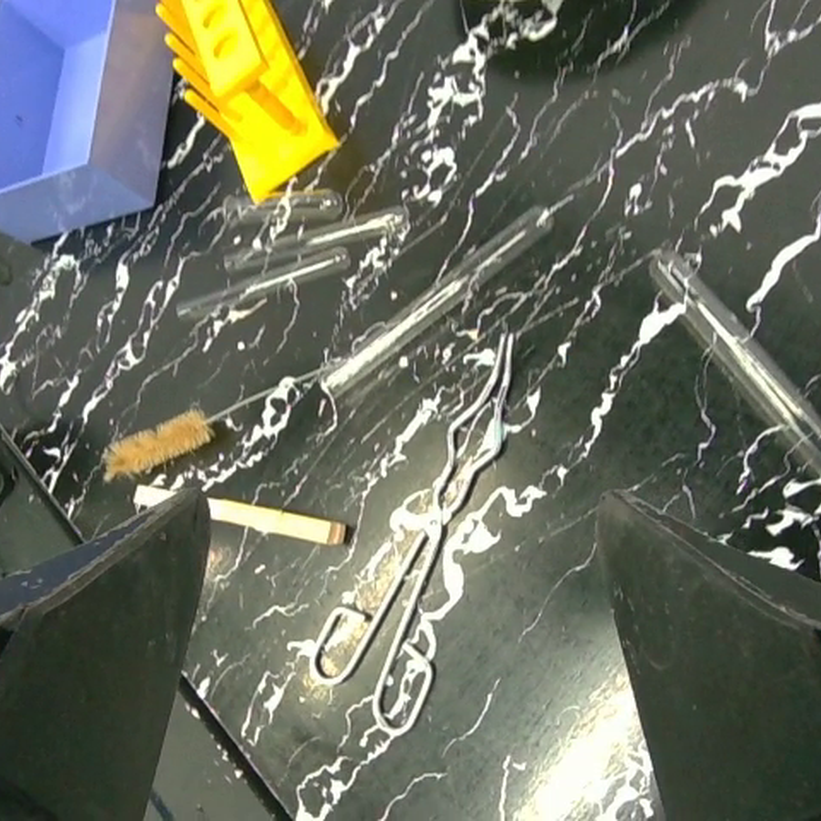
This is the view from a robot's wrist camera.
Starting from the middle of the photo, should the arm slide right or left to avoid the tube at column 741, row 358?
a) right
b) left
b

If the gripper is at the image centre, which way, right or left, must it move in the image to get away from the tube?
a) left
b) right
a

